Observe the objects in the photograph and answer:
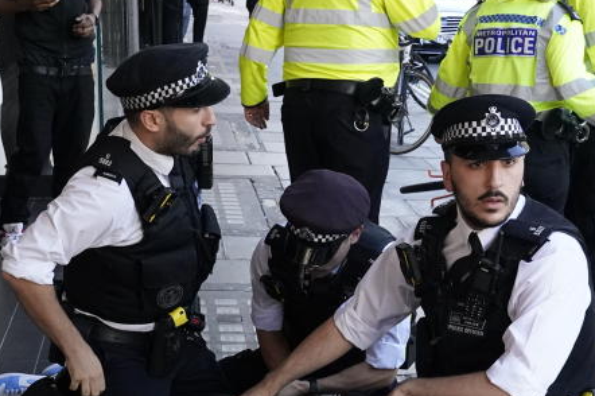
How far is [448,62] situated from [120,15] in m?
6.29

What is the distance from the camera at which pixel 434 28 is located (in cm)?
489

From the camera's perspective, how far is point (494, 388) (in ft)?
9.62

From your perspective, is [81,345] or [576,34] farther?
[576,34]

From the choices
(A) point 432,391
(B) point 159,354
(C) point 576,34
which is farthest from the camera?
(C) point 576,34

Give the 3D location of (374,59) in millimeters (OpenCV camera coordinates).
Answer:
(325, -577, 4961)

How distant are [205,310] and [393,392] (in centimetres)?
249

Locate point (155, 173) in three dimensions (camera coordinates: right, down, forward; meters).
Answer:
(-0.43, -0.07, 3.56)

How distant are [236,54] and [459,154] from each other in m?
15.8

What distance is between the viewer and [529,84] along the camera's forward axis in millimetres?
4691

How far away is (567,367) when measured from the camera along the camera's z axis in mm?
3142

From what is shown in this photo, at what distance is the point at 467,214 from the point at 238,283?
2.98m

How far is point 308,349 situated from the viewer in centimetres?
335

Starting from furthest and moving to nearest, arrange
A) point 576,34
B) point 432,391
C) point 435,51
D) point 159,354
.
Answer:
point 435,51
point 576,34
point 159,354
point 432,391

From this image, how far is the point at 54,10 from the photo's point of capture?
6187 mm

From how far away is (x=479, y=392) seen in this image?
296 cm

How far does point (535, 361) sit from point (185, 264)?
1.21m

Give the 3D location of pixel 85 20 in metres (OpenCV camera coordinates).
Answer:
(-1.10, -0.92, 6.21)

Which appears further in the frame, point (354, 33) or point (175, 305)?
point (354, 33)

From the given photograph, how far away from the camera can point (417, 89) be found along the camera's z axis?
43.8 ft

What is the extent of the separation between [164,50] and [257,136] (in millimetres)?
7410

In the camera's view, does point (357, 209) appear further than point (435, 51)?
No

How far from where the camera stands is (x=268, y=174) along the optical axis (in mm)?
8962
